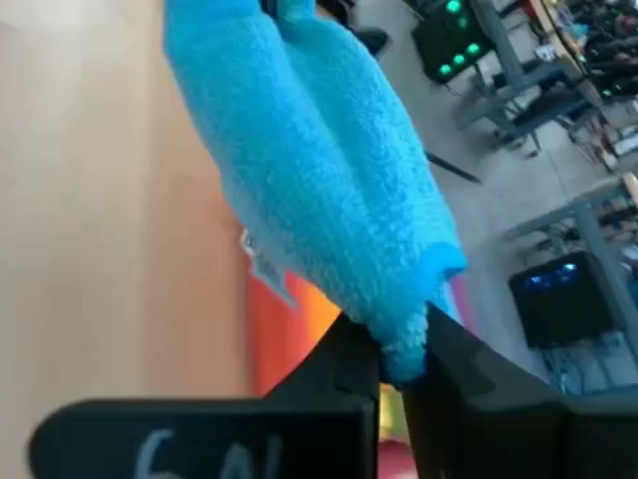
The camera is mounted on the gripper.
Query: Say the depth of the point at 342,278. (in feet) Leave out the unit.
Result: 0.3
Query: What's the 3D distance the point at 447,166 to the point at 231,148? (in feet) Leave out the unit.
Result: 8.4
Query: Please compute the straight-line distance between the point at 496,269 and the point at 226,80. (in feet) Leave out the unit.
Result: 8.7
